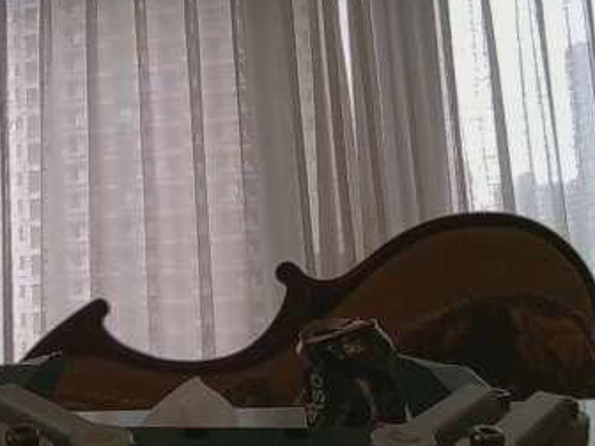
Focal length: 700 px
the crushed can at (346, 372) distance from the surface at (473, 43): 7.7 ft.
the crushed can at (346, 372) range from camera: 1.6 ft.
the surface at (473, 43) camera distance: 8.6 ft.
range to the surface at (140, 53): 8.6 ft.
closer one (the surface at (558, 108), the surface at (530, 296)): The surface at (530, 296).
the surface at (96, 179) depth (from camera): 8.4 ft.
depth order the surface at (379, 53) vs the surface at (491, 280) - farther: The surface at (379, 53).
